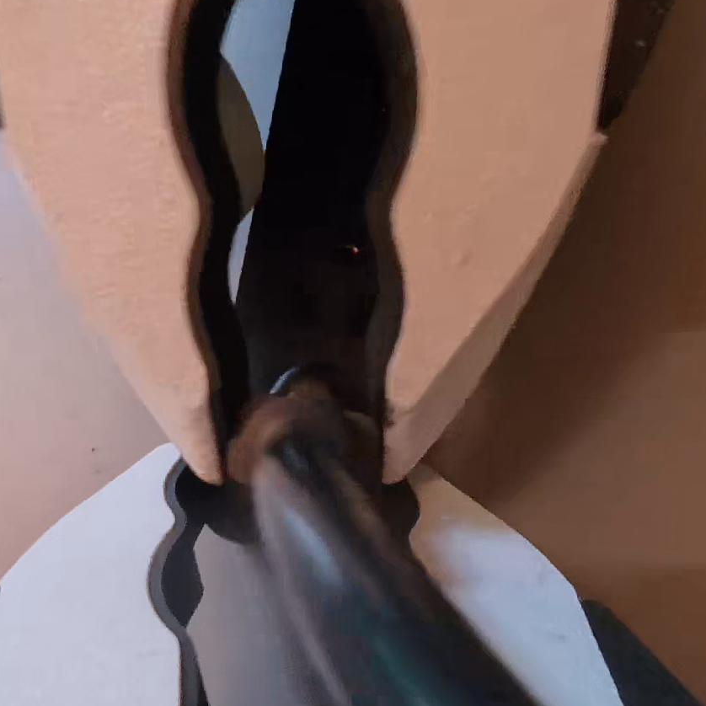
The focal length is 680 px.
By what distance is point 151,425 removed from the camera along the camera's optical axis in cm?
15.9

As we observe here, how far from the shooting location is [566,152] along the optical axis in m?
0.091

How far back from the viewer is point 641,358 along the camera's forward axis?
0.174 meters

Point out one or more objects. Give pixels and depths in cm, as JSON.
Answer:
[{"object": "plug", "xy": [404, 667], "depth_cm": 5.9}]

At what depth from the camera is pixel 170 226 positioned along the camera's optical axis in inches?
3.50

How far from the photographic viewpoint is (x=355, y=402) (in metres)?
0.115

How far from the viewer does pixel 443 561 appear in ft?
0.314

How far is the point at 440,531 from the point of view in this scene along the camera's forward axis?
10.3cm

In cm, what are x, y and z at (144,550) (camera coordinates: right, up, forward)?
(-3.1, -3.0, 9.3)

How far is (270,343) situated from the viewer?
0.456 ft
